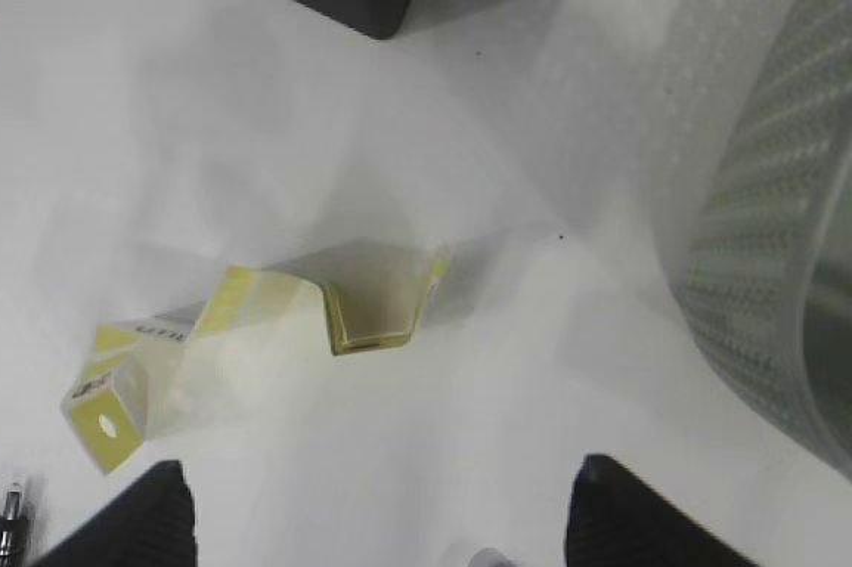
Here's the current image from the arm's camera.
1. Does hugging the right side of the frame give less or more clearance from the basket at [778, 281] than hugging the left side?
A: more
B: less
B: less
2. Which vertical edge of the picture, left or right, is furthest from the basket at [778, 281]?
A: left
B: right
A: left
